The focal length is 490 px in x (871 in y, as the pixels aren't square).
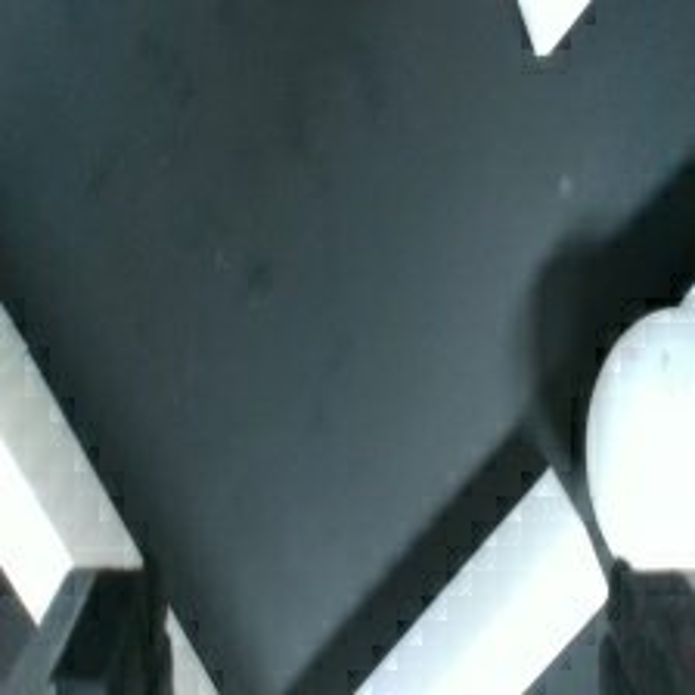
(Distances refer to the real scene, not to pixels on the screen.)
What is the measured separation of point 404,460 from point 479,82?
9.0 cm

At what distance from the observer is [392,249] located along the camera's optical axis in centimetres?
19.2

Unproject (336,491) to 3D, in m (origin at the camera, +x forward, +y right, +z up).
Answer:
(0.208, -0.007, -0.036)

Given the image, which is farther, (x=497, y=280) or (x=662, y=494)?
(x=497, y=280)

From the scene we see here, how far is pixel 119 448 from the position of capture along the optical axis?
200 mm

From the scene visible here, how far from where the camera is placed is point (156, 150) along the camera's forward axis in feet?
0.60

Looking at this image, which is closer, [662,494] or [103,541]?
[662,494]

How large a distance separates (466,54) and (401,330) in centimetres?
6.4

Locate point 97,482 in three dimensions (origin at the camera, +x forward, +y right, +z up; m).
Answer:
(0.202, -0.104, -0.032)

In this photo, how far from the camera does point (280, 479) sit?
20.6 centimetres

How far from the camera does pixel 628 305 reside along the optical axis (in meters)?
0.20

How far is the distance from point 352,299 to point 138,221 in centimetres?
8.3

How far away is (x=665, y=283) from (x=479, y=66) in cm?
9.3

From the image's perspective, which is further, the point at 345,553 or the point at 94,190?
the point at 345,553

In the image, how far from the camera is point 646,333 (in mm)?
177

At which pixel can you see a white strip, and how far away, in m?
[38, 466], 0.179 m

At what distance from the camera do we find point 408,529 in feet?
0.69

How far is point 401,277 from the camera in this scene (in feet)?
0.64
